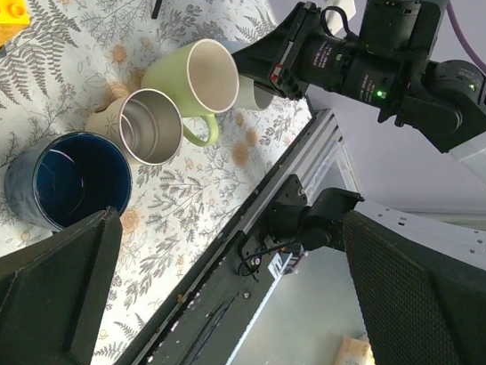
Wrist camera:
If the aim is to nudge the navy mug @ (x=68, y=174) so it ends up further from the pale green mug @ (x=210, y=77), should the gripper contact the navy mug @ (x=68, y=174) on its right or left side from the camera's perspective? Right
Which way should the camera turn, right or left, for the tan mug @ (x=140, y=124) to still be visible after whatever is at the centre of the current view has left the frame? Left
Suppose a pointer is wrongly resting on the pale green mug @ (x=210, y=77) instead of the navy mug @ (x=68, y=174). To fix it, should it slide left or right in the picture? Left
